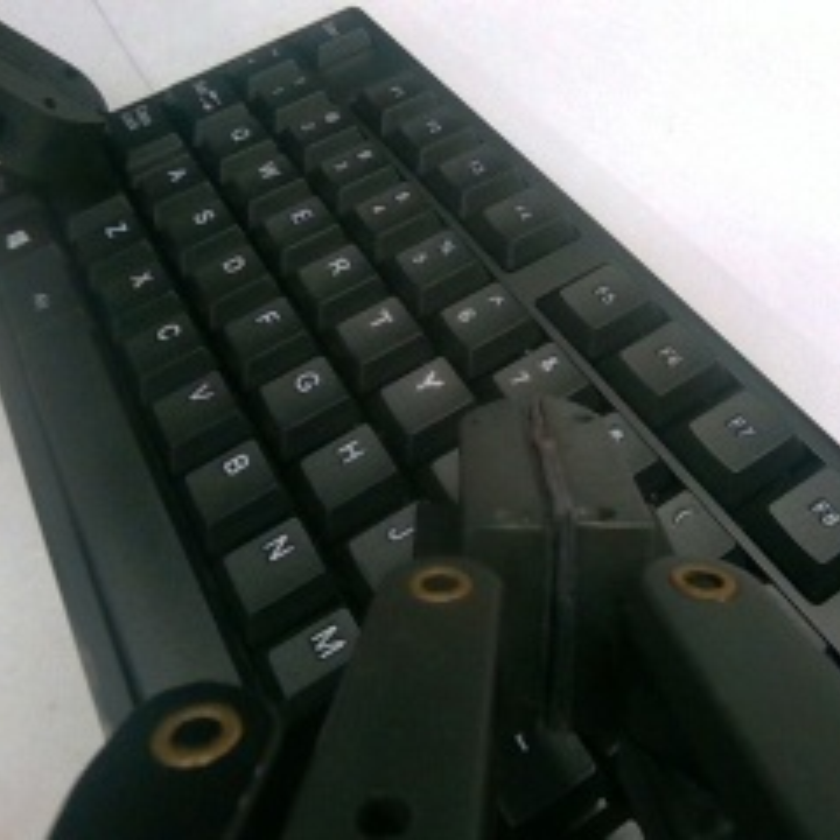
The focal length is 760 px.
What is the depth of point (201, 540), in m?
0.135
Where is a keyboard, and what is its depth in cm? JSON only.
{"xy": [330, 274], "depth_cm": 16.0}
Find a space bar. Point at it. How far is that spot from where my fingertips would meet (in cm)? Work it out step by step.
Where the fingertips would meet: pixel (517, 463), depth ≈ 11.2 cm
Space bar: pixel (166, 638), depth ≈ 12.3 cm
Forward = object depth − fingertip depth = 12.3 − 11.2 = 1.1 cm
Right of the fingertips ≈ -5.6 cm
Down from the fingertips ≈ 2.9 cm
Straight-line distance = √(forward² + right² + down²) = √(1.1² + (-5.6)² + 2.9²) = 6.4 cm
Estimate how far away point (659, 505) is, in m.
0.126
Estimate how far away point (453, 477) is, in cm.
13.2
